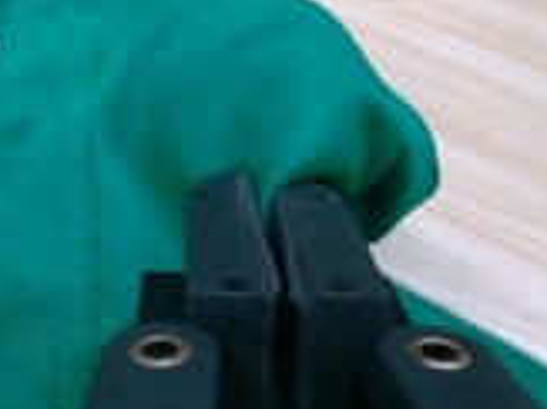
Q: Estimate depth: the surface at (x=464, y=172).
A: 24.9 centimetres.
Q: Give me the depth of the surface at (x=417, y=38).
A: 28.7 centimetres.
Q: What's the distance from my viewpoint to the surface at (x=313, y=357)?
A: 7.7 centimetres.
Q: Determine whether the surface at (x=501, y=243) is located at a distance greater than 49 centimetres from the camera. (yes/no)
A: No.
